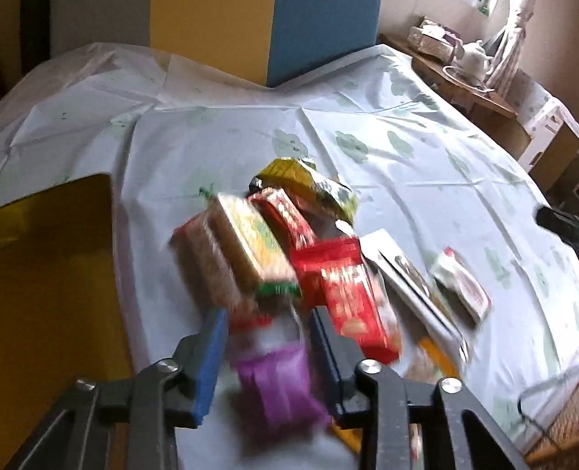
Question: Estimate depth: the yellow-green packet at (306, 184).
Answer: 27.1 cm

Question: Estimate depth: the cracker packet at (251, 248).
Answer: 20.2 cm

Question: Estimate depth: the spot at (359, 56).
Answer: 79.0 cm

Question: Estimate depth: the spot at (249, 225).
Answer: 22.2 cm

